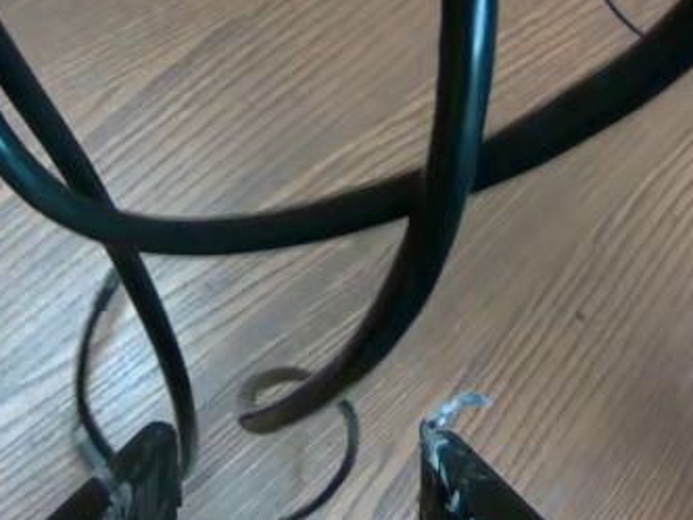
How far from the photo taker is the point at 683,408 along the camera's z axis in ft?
1.611

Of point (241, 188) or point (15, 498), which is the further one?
point (241, 188)

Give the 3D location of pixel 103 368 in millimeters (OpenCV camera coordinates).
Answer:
(-136, 60, 375)

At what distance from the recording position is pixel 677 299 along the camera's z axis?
52.0 cm

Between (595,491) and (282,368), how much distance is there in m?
0.218

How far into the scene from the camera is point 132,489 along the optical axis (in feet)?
0.237

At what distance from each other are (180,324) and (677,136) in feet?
1.431

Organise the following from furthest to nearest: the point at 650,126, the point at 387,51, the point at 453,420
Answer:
the point at 650,126, the point at 387,51, the point at 453,420

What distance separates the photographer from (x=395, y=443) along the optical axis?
0.416 m

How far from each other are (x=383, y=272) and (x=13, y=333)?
8.86 inches

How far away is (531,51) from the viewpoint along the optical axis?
55.1 cm

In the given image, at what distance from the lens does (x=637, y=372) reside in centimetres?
48.8

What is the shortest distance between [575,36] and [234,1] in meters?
0.290

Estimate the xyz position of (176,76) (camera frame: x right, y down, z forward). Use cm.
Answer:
(-11.5, -12.3, 44.4)

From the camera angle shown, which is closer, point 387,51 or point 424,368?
point 424,368

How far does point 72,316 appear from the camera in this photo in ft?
1.241

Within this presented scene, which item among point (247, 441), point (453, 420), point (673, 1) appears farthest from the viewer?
point (673, 1)

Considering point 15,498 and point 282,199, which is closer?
point 15,498

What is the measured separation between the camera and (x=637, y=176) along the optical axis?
0.546 metres

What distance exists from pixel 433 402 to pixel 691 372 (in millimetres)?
206

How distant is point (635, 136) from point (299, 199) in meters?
0.295

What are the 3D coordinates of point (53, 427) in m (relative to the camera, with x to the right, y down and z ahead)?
(-0.157, 0.089, 0.359)

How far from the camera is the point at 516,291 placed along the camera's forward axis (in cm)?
47.7
